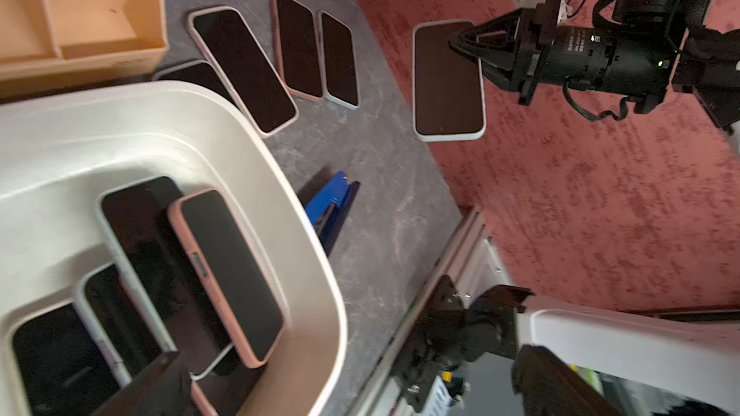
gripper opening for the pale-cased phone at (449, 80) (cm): 8
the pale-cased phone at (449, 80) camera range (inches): 15
